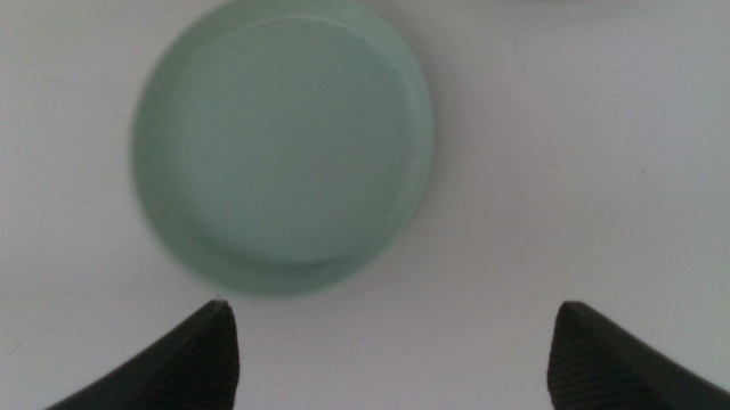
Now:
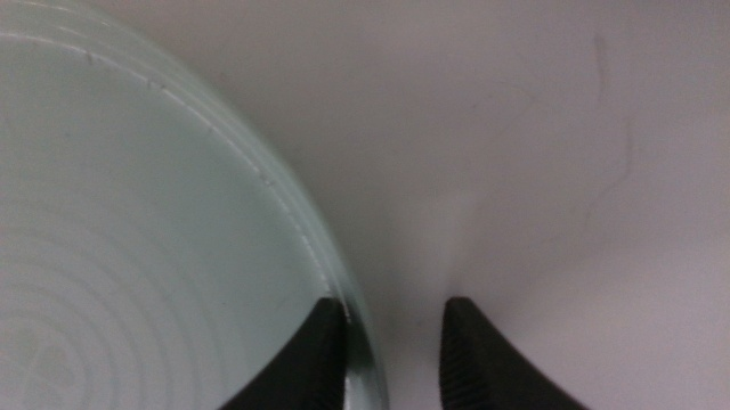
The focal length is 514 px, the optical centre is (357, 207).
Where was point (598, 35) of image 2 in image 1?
[509, 46]
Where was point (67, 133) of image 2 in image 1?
[316, 65]
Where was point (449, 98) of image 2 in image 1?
[456, 64]
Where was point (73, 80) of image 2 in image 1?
[322, 47]
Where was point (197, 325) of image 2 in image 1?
[352, 139]
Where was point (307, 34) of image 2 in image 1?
[407, 40]
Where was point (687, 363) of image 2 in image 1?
[543, 167]
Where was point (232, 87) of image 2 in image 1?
[377, 56]
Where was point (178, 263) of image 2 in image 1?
[349, 114]
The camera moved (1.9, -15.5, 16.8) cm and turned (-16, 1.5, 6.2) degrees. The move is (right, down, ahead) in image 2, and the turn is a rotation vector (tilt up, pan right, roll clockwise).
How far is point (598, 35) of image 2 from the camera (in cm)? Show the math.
Match in image 1: (509, 46)
Lens distortion: small
With the camera's turn undone = (509, 46) rotated by (16, -1.5, -6.2) degrees = (486, -148)
Disparity in y = -148 - 35 = -183 px
Pixels from centre = -148 - 207 = -355 px
Depth = (focal length * move down - pixels from centre * move ahead) / disparity = (514 * (-15.5) - (-355) * 16.8) / (-183) = (-7967 - (-5964)) / (-183) = -2003 / (-183) = 10.9 cm
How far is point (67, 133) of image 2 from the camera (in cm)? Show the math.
Match in image 1: (316, 65)
Lens distortion: small
With the camera's turn undone = (316, 65) rotated by (16, -1.5, -6.2) degrees = (271, -101)
Disparity in y = -101 - 133 = -234 px
Pixels from centre = -101 - 207 = -308 px
Depth = (focal length * move down - pixels from centre * move ahead) / disparity = (514 * (-15.5) - (-308) * 16.8) / (-234) = (-7967 - (-5174.4)) / (-234) = -2792.6 / (-234) = 11.9 cm
